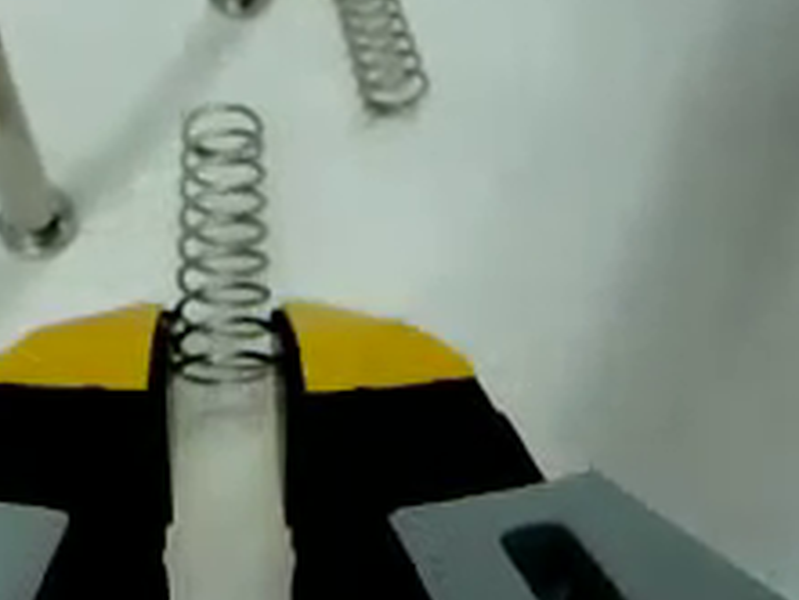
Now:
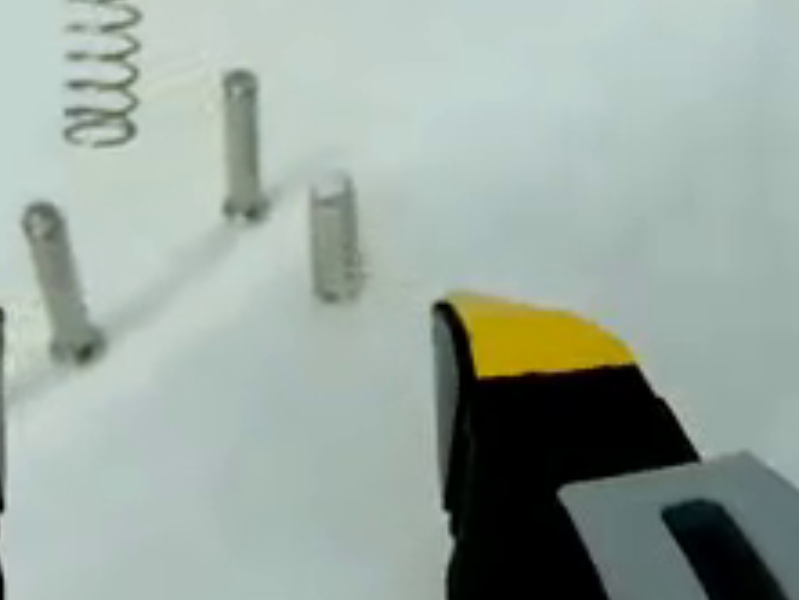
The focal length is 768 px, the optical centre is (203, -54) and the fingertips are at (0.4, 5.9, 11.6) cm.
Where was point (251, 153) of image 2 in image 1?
out of view
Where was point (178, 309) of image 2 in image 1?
[167, 149]
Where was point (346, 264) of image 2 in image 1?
[397, 59]
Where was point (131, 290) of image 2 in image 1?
[100, 129]
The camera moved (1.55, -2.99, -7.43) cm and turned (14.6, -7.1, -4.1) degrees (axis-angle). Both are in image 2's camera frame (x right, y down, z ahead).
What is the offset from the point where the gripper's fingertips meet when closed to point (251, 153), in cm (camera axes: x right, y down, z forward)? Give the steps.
In image 1: out of view, so can't triangulate
Estimated depth ≈ 25.2 cm
Right of the camera ≈ 1.6 cm
Down from the camera ≈ 7.0 cm
From the fingertips = (right, down, depth) - fingertips = (1.6, 7.0, 25.2) - (0.4, 5.9, 11.6) = (1.2, 1.1, 13.6) cm
Would closing now pinch that exact spot? no
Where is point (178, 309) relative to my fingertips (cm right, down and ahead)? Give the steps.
In image 1: (167, 149)
Lens distortion: too large to triangulate
Estimated depth ≈ 22.6 cm
Right of the camera ≈ -0.8 cm
Down from the camera ≈ 11.6 cm
From the fingertips = (right, down, depth) - fingertips = (-0.8, 11.6, 22.6) - (0.4, 5.9, 11.6) = (-1.2, 5.7, 11.0) cm
Would closing now pinch that exact spot? no
